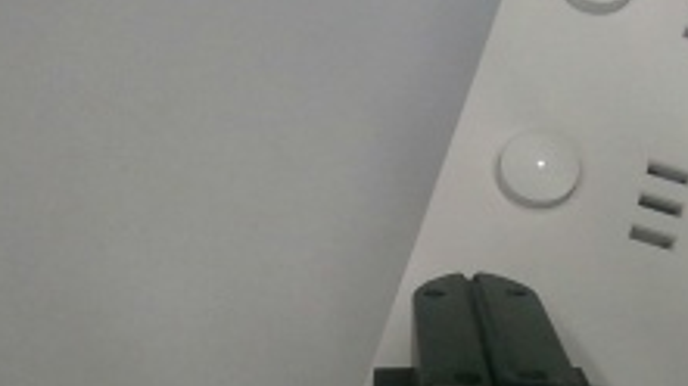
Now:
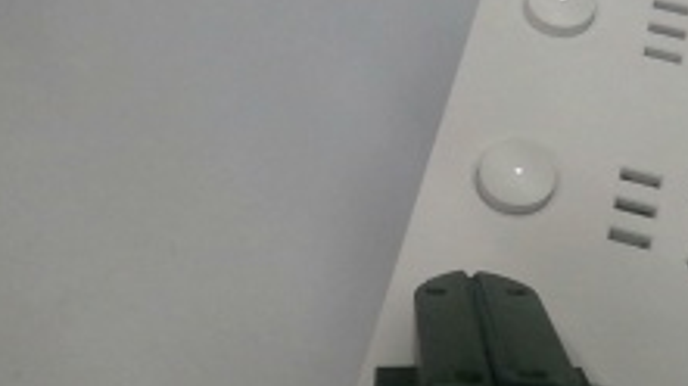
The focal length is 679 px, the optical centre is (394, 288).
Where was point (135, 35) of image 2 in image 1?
out of view
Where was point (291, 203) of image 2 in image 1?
[372, 23]
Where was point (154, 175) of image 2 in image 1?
out of view
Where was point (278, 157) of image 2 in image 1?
out of view
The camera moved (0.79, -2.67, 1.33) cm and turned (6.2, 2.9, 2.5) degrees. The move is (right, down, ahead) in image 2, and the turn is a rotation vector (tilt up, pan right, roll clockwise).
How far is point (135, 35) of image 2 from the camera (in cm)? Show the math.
Match in image 1: out of view, so can't triangulate
Depth ≈ 17.6 cm
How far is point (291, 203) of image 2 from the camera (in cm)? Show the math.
Match in image 1: (372, 23)
Lens distortion: small
With the camera's turn undone = (372, 23) rotated by (-6.2, -2.9, -2.5) degrees = (329, 106)
Shift in y = 106 - 203 = -97 px
Pixels from centre = 106 - 288 = -182 px
Depth = (focal length × move down - pixels from centre × move ahead) / shift = (679 × (-2.67) - (-182) × 1.33) / (-97) = (-1812.93 - (-242.06)) / (-97) = -1570.87 / (-97) = 16.2 cm
